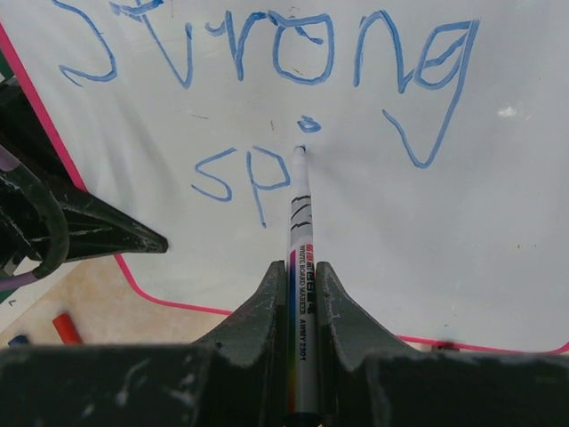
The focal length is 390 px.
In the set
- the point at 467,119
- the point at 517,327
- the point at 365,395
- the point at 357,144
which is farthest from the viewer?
the point at 517,327

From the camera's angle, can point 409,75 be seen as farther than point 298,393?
Yes

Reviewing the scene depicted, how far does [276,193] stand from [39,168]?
0.136 m

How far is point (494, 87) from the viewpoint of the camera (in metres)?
0.148

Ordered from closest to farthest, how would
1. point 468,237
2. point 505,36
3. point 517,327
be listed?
1. point 505,36
2. point 468,237
3. point 517,327

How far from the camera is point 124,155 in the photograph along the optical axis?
0.711 feet

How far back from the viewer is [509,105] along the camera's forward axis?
0.498 feet

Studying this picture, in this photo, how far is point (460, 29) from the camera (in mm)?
136

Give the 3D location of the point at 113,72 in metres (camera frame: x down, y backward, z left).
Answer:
(-0.064, -0.180, 0.077)

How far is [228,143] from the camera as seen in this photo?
19.6 centimetres

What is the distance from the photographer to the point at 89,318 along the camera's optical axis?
0.361m

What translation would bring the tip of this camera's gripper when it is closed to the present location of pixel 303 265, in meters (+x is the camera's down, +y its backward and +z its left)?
(-0.004, 0.022, 0.002)

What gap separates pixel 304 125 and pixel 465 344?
9.16 inches

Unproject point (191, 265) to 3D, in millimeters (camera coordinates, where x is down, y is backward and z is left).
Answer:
(38, -286, 67)

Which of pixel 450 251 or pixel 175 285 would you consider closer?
pixel 450 251

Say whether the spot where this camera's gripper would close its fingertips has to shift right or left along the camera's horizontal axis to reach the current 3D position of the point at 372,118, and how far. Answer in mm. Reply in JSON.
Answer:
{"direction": "right", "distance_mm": 31}

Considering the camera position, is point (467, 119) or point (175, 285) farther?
point (175, 285)

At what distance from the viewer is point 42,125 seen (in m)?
0.234

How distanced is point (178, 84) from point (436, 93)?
0.113m

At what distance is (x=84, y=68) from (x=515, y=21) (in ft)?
0.592

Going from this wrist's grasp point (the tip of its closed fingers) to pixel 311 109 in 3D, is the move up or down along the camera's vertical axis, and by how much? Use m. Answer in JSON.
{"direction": "up", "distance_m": 0.068}

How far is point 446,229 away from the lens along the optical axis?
21.0 cm

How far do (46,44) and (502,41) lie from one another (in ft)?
0.621

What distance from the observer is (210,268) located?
0.932 feet

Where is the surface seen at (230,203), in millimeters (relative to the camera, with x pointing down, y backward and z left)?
(-6, -229, 31)

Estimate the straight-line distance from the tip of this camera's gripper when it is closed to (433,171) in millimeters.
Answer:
84

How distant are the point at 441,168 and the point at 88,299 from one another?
32.6cm
